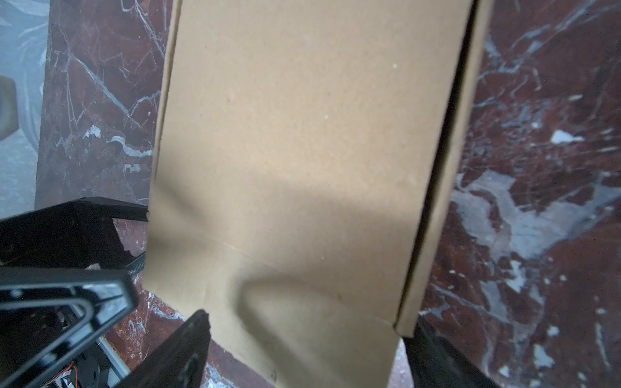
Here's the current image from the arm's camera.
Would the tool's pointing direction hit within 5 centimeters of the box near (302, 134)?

No

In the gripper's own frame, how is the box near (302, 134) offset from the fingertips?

Right: 0.1 centimeters, up: 6.9 centimeters and forward: 2.6 centimeters

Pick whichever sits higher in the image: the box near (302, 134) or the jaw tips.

The box near (302, 134)

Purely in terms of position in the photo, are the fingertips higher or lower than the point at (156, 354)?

Higher

